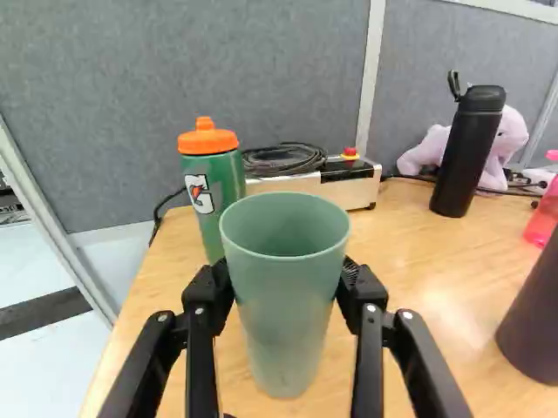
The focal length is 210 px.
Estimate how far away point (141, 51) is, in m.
0.418
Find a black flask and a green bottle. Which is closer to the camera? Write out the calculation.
Black flask: at (477, 117), depth ≈ 35.9 cm
Green bottle: at (212, 158), depth ≈ 23.9 cm
Compare the depths: 23.9 < 35.9
Closer: green bottle
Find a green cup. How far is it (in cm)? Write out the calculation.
Pixel: (283, 239)
Edges: (284, 192), (284, 396)
Size in pixels = 396 - 192 = 204 px
Physical size ≈ 17.8 cm
Depth = focal length · physical size / size in pixels = 210 · 17.8 / 204 = 18.3 cm
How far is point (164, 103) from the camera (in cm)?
47.1
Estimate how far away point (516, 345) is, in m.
0.195
